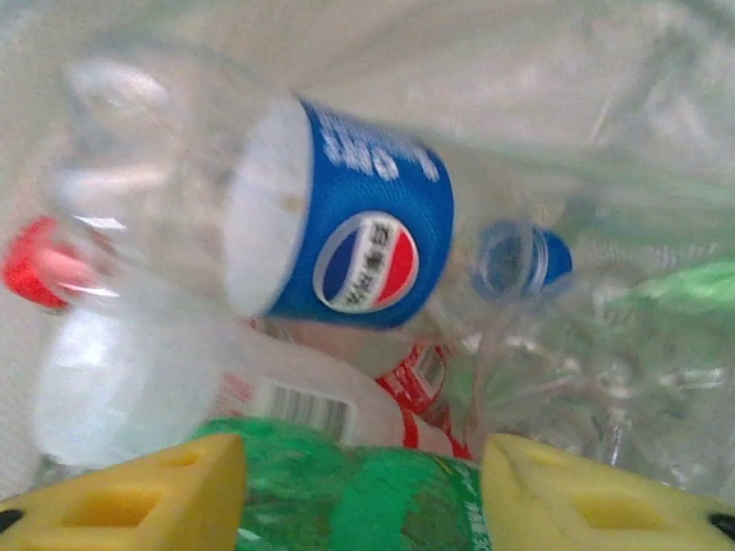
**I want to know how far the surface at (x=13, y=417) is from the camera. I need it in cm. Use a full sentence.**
From the viewpoint of this photo, the surface at (x=13, y=417) is 17.4 centimetres away.

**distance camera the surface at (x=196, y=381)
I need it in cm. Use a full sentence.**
The estimated depth of the surface at (x=196, y=381) from the camera is 13.1 centimetres.

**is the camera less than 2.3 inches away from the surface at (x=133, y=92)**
nope

